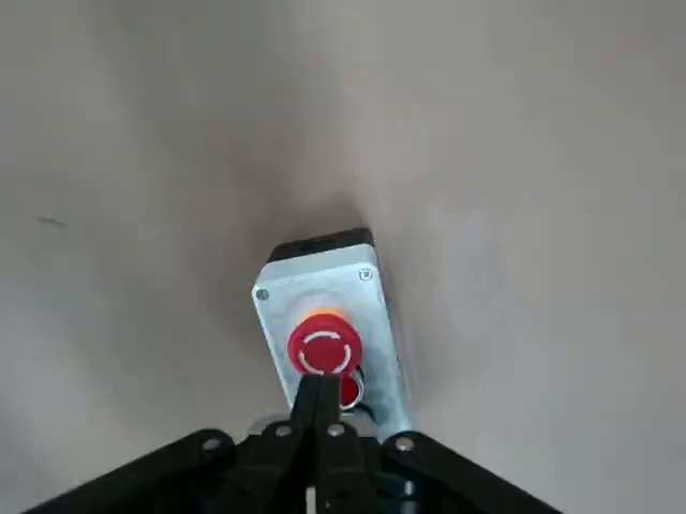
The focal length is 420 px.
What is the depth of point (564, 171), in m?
0.259
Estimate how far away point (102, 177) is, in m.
0.266
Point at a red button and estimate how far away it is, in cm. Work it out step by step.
Location: (325, 345)
Edges: (288, 344), (360, 344)
Apparent size = 360 - 288 = 72 px
Physical size ≈ 3.7 cm
Distance from the camera = focal length × physical size / apparent size = 420 × 3.7 / 72 = 21.6 cm
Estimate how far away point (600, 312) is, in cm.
29.6
